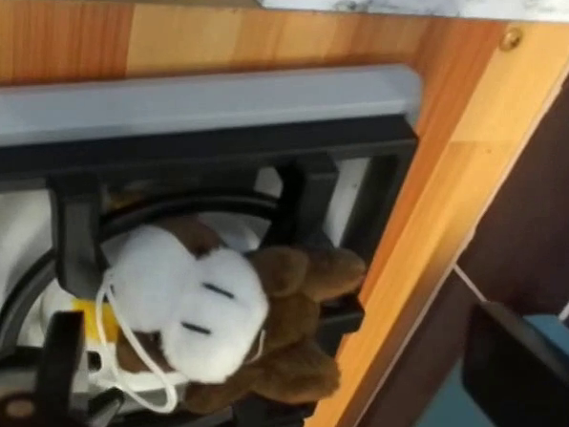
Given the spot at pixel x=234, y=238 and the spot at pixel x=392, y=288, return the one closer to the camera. The spot at pixel x=234, y=238.
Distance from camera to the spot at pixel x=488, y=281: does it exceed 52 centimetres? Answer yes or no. No.
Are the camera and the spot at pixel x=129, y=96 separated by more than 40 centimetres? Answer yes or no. No.
